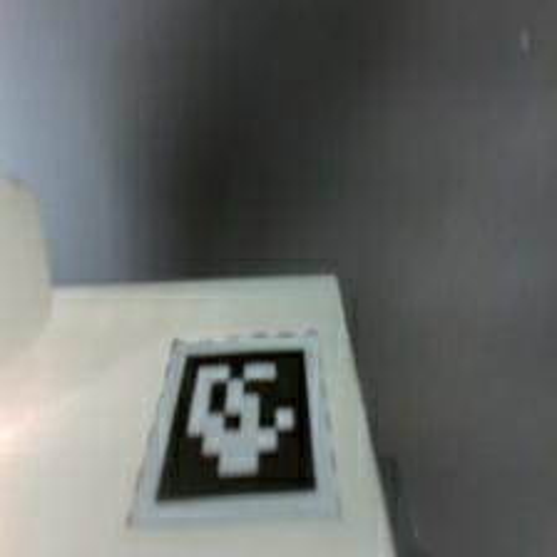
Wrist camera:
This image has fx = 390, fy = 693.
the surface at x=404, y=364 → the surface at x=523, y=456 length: 6 centimeters
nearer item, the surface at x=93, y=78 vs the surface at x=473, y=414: The surface at x=93, y=78
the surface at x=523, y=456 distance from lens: 16 centimeters
